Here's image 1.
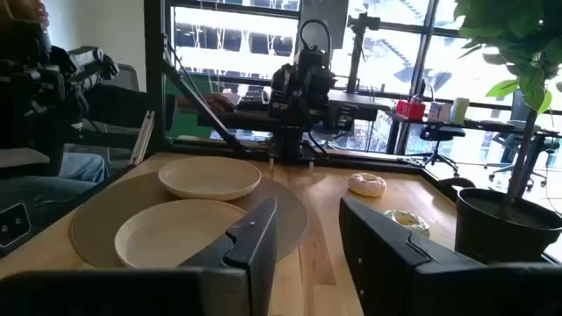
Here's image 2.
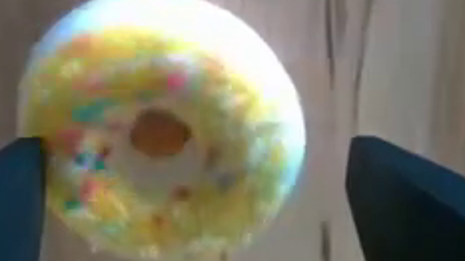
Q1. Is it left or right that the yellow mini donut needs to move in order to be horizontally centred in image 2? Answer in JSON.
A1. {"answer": "right"}

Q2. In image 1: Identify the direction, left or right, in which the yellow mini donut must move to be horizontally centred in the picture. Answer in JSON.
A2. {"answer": "left"}

